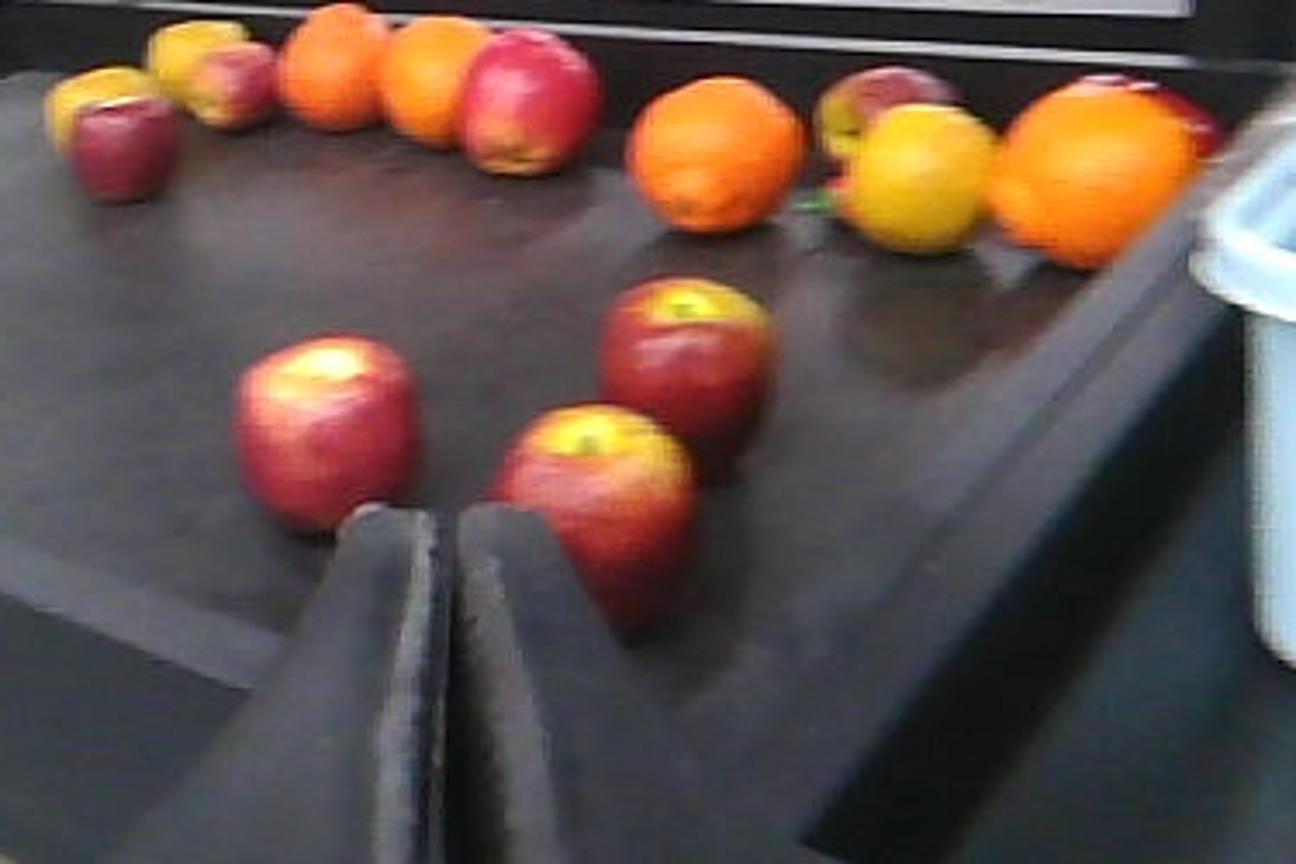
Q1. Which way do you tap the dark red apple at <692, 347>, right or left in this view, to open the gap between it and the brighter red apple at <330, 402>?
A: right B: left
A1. A

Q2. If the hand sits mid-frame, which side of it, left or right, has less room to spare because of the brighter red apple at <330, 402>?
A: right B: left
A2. B

